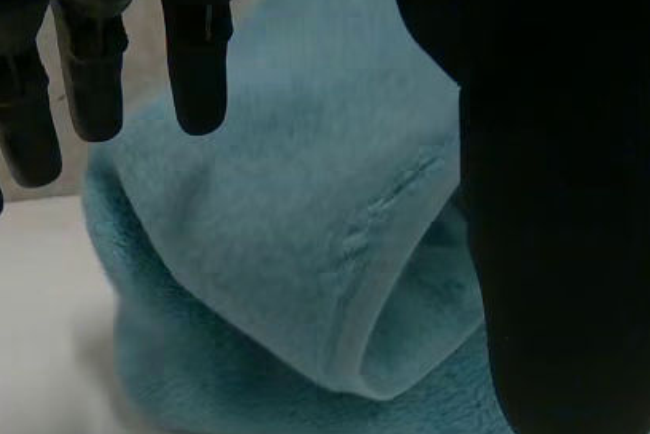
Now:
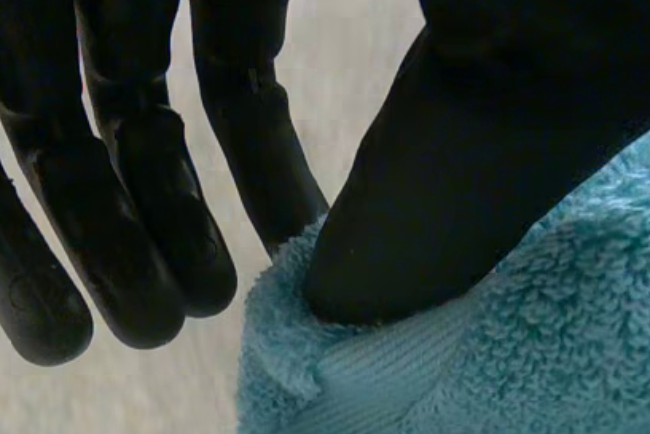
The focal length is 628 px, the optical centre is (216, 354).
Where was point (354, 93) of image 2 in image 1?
out of view
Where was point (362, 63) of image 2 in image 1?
out of view
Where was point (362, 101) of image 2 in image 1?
out of view
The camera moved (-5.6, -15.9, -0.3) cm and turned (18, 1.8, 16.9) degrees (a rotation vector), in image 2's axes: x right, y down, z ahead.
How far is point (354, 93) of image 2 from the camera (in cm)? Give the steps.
Same point in image 1: out of view, so can't triangulate
Estimated depth ≈ 76.2 cm
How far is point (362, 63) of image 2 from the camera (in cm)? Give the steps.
Same point in image 1: out of view, so can't triangulate
Estimated depth ≈ 76.2 cm
